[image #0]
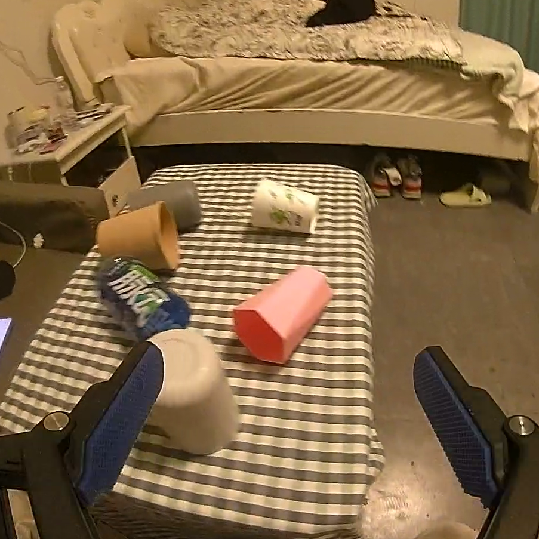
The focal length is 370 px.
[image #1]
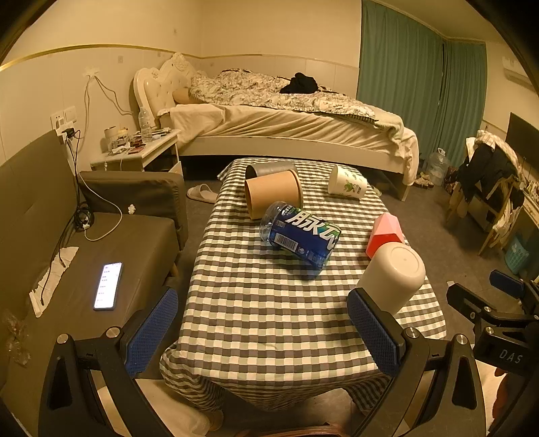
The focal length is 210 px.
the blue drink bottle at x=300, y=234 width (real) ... 6.0 centimeters
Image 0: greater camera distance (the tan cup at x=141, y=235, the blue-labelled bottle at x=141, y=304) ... the tan cup
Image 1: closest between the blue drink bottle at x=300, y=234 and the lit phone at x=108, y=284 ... the blue drink bottle
